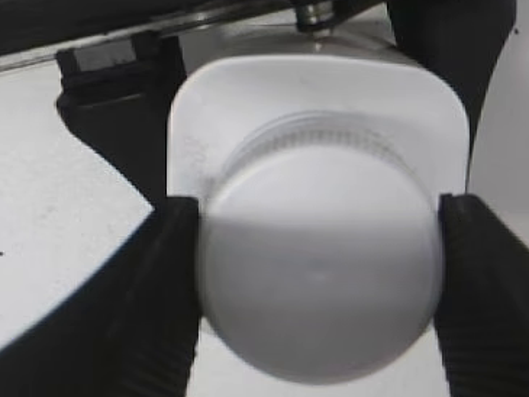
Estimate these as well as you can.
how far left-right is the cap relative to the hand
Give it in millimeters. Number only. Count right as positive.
-1
